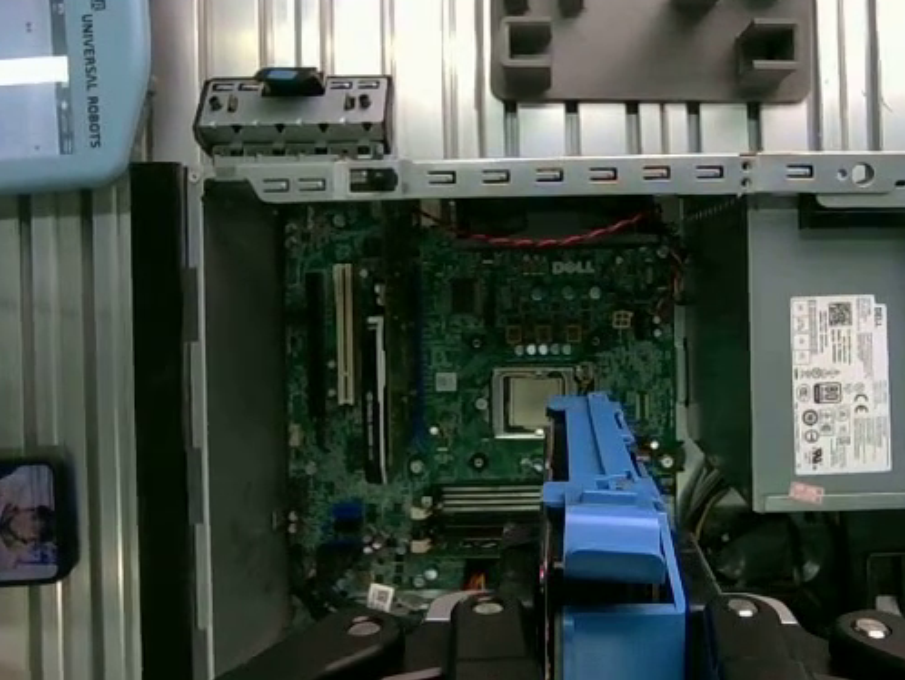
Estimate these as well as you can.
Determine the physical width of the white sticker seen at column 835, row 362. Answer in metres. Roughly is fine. 0.04 metres
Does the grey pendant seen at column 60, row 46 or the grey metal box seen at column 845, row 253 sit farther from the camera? the grey pendant
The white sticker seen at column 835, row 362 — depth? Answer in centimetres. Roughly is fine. 31 centimetres
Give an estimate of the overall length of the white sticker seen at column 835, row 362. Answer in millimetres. 78 millimetres
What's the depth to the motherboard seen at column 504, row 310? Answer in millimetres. 449 millimetres
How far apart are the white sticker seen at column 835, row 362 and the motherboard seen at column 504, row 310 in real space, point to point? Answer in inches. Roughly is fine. 8 inches
